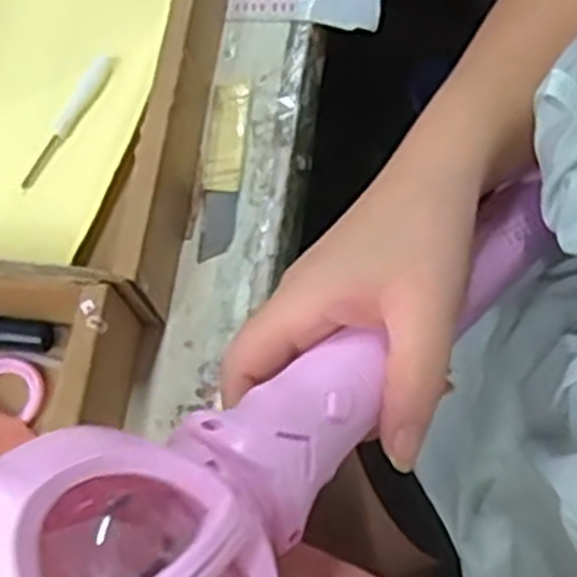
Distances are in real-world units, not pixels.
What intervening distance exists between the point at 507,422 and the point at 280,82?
0.23 m

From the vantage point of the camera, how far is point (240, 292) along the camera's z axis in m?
0.45

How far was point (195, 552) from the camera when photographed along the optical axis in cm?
22.8

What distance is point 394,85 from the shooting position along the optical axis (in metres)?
1.04

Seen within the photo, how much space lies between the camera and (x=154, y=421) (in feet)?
1.39

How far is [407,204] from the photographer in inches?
12.93

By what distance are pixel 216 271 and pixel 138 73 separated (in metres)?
0.12

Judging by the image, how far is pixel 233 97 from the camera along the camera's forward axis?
48.7 centimetres

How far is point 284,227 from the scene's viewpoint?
462mm

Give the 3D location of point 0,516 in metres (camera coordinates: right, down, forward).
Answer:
(-0.069, 0.055, 0.224)

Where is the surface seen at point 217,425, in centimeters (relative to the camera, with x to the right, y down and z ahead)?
(-2.1, 4.2, 27.7)

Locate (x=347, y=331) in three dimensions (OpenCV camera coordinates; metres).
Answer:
(0.022, 0.016, 0.320)

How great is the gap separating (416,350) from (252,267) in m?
0.16

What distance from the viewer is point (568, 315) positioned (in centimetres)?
38.1

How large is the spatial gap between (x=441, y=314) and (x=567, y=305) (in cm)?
9.8

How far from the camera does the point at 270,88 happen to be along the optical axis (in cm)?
49.1

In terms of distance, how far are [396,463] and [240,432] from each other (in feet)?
0.21
